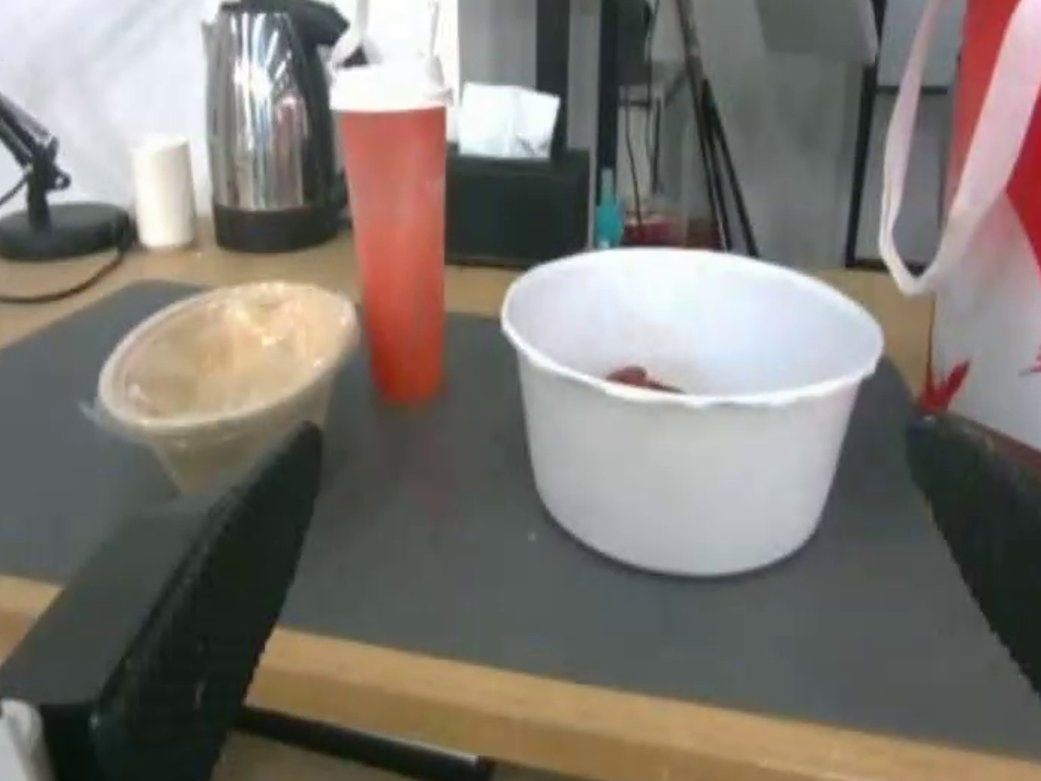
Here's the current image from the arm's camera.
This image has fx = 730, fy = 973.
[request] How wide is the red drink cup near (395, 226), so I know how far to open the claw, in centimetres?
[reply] About 6.7cm
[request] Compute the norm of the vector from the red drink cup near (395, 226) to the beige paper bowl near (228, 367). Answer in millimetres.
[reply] About 146mm
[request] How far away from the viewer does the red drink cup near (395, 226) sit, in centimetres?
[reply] About 52.7cm
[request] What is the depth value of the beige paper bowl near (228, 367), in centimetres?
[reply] About 53.0cm
